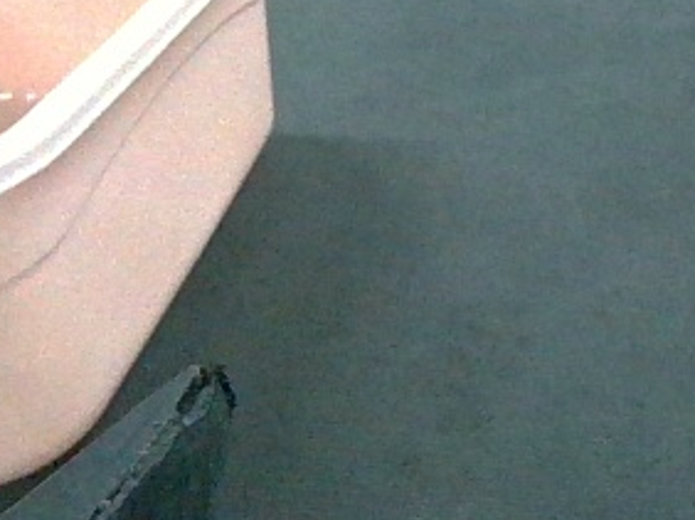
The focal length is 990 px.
* **viewer distance to the spot at 131,173 (millimetres):** 388
* **the spot at 555,469 distance to camera (millimetres):** 366
* **the spot at 582,200 range from camera (millimetres):** 507
* **real distance the spot at 555,469 to the spot at 582,200 (millimetres):** 184
* **the spot at 247,161 distance to camera (millimetres):** 532
* **the spot at 8,186 distance from the spot at 131,173 (millimetres):** 97
* **real distance the spot at 247,161 to the spot at 595,134 (millimetres):** 199
* **depth at the spot at 595,134 (millimetres):** 565
